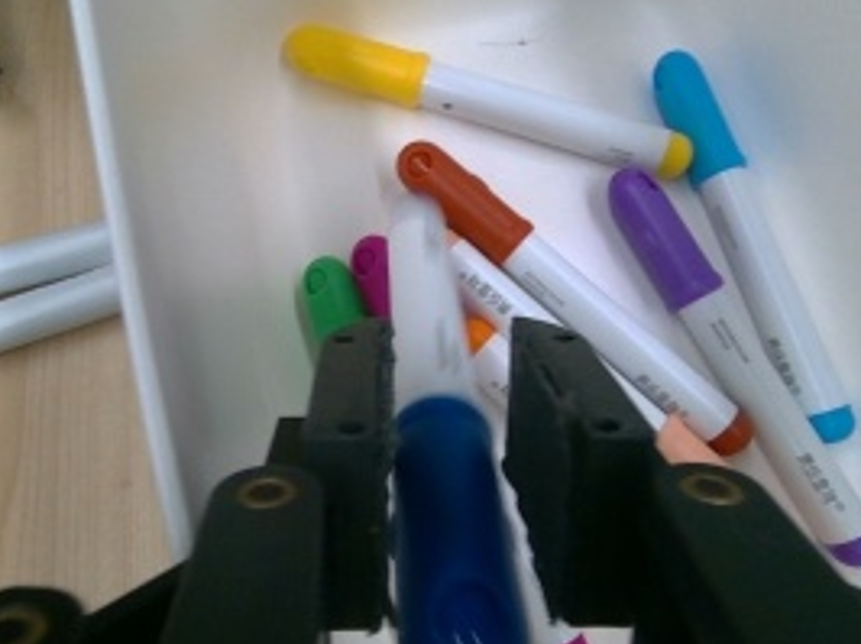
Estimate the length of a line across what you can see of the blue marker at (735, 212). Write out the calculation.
Actual size ≈ 13.3 cm
Edges: (668, 57), (836, 442)
Apparent size = √((836 - 668)² + (442 - 57)²) = 420 px
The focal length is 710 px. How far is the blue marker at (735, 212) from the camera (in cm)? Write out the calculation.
Distance = focal length × actual size / apparent size = 710 × 13.3 / 420 = 22.5 cm
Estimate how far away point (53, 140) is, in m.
0.24
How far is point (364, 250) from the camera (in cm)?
21.6
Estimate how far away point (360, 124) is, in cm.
23.8
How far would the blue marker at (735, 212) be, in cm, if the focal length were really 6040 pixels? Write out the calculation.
Distance = focal length × actual size / apparent size = 6040 × 13.3 / 420 = 191.3 cm
